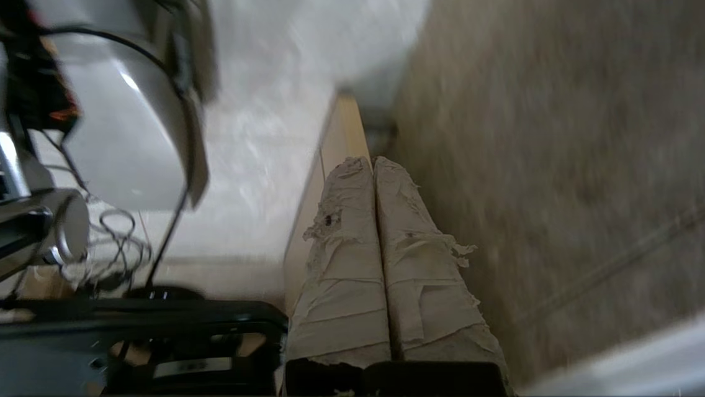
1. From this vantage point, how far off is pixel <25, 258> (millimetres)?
It's about 498 mm away.
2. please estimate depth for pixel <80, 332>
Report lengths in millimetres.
The depth is 219 mm.
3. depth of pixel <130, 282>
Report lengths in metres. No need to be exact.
Looks like 1.23 m.
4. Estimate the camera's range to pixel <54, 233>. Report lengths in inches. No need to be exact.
It's roughly 22 in from the lens.
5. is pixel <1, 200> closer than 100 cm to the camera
yes
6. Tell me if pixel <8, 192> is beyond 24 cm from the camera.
yes
